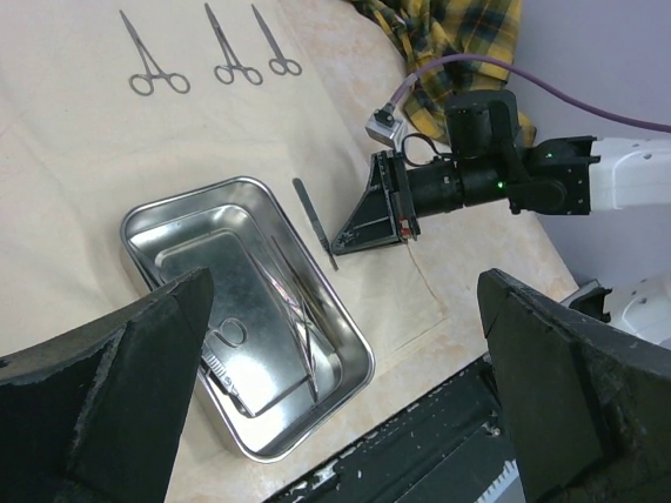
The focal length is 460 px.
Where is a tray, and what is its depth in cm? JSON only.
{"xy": [286, 355], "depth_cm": 44.5}
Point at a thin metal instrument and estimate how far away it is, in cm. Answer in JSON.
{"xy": [299, 186], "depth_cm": 56.0}
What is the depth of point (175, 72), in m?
0.54
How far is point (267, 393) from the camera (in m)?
0.42
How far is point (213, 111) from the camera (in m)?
0.54
